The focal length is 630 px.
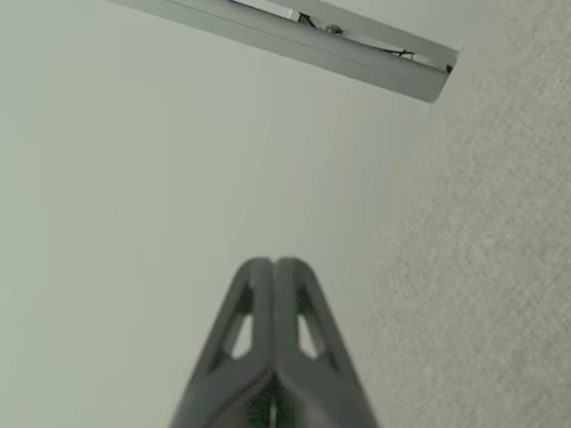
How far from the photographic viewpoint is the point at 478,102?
1.092 ft

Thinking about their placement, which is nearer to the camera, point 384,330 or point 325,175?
point 384,330

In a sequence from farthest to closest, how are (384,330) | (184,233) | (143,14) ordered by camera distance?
(184,233) > (143,14) > (384,330)

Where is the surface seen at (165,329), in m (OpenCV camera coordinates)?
(-0.172, 0.165, 0.892)

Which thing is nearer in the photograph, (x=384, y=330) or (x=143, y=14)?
(x=384, y=330)

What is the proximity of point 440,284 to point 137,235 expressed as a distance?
56.4cm

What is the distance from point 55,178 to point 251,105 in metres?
0.26

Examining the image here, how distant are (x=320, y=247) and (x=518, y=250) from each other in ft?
1.87

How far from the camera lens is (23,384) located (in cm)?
94.6

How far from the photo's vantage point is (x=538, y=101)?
0.27 meters

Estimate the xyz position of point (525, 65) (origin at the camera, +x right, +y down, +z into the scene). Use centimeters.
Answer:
(11.1, -6.8, 29.2)

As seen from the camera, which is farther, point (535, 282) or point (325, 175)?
point (325, 175)

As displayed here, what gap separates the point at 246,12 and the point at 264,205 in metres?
0.23

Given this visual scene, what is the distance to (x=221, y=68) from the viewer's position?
69.3 centimetres

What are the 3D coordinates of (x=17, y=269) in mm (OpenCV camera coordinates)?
(-357, 74, 828)

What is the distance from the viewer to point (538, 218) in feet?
0.80

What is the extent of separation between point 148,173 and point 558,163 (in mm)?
584

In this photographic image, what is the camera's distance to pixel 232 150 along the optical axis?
74.5 centimetres

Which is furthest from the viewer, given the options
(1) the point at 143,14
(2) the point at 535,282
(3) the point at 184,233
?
(3) the point at 184,233

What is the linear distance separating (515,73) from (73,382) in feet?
2.77

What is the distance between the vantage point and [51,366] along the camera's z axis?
0.93 meters

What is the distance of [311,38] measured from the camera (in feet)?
2.22

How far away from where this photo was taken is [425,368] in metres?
0.29
